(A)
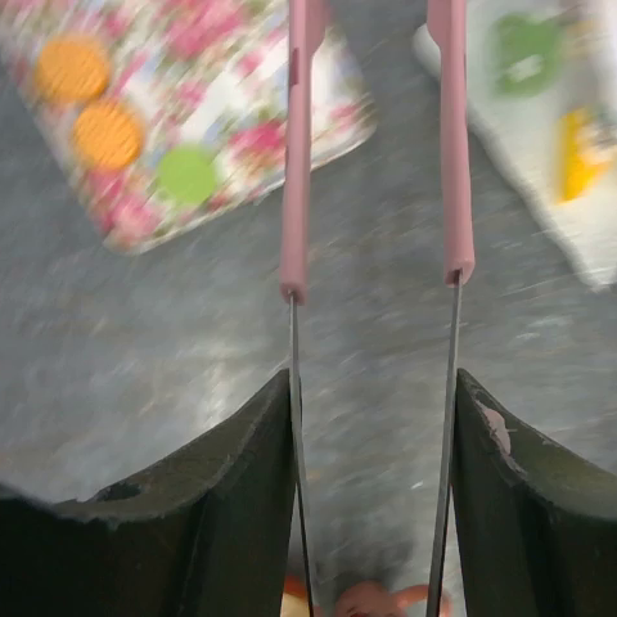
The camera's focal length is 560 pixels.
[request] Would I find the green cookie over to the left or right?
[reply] right
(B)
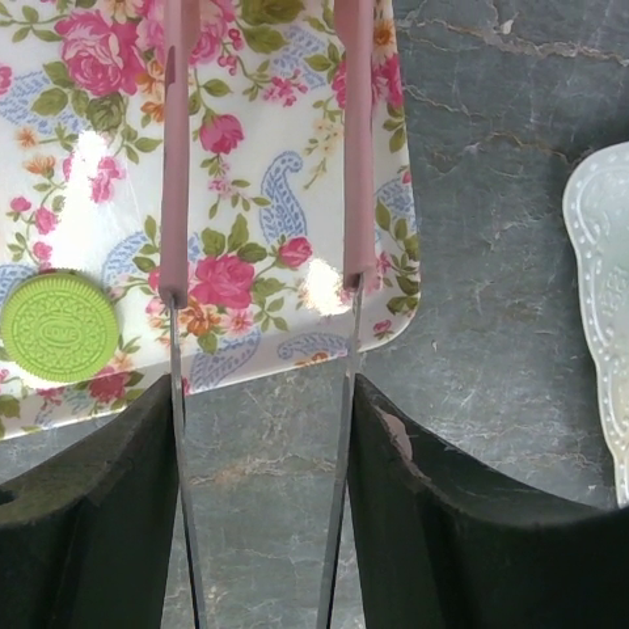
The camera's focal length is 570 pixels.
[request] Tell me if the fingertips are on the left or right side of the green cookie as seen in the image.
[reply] right
